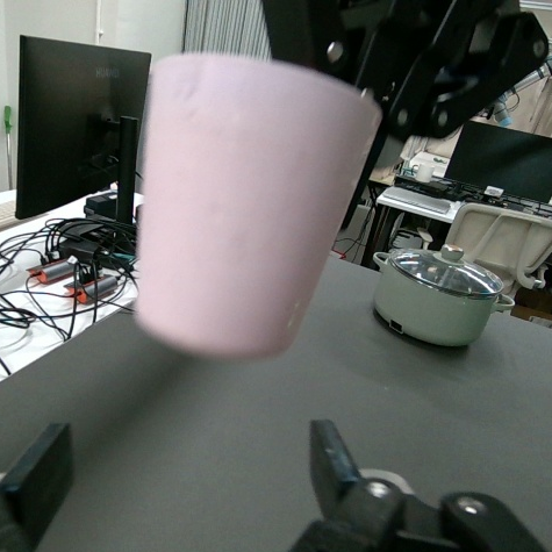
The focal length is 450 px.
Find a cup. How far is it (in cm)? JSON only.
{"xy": [259, 144], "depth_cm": 12.0}
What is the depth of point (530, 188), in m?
2.288
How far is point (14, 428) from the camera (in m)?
0.589
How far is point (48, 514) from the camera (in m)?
0.131
